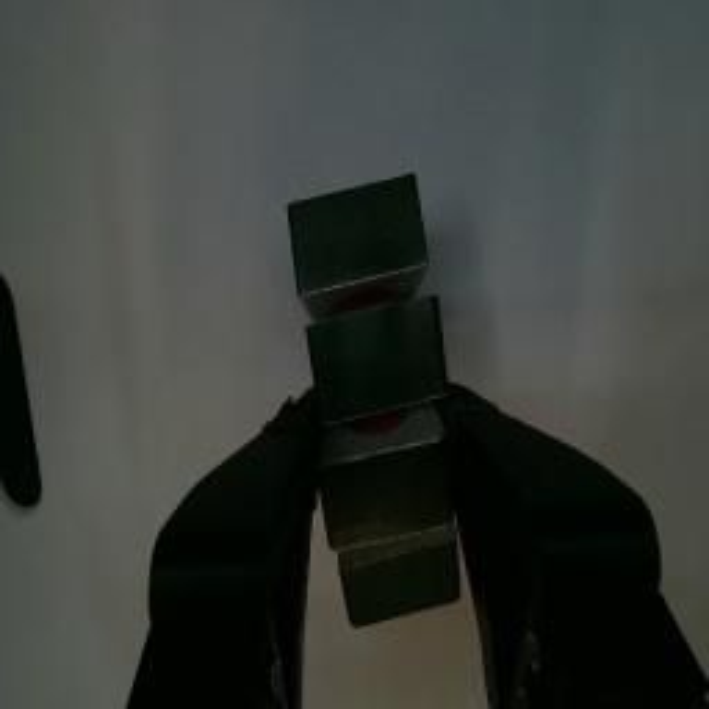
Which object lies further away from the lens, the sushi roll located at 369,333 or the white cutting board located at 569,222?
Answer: white cutting board
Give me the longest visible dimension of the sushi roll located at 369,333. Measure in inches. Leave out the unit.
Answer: 1.2
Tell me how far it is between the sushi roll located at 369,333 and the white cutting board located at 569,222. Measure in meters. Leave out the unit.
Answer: 0.089
